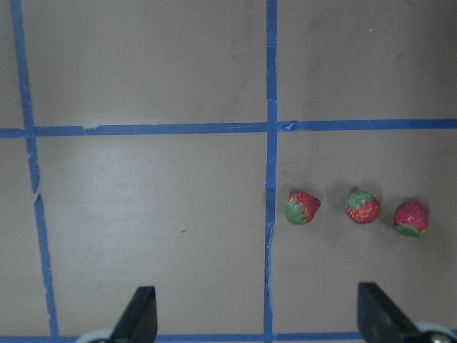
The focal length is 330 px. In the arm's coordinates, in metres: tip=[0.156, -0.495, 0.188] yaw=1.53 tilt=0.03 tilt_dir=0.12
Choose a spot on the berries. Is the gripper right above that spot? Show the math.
Berries: pixel (363, 207)
Spot straight below the gripper: (242, 202)
Gap right in the picture ~ 0.115 m
Gap up in the picture ~ 0.000 m
Picture right, in the arm's axes = (cos(yaw), sin(yaw)) = (cos(1.53), sin(1.53)) = (0.041, 0.999)
Picture up, in the arm's axes = (-sin(yaw), cos(yaw)) = (-0.999, 0.041)
Move = gap right * picture right + gap up * picture up = 0.115 * (0.041, 0.999) + 0.000 * (-0.999, 0.041) = (0.005, 0.115) m
New position = tip + move = (0.156, -0.495) + (0.005, 0.115) = (0.161, -0.380) m
Length of the move = sqrt(0.005**2 + 0.115**2) = 0.115 m
Lined up (within 0.02 m)? 0.115 >= 0.02, so no
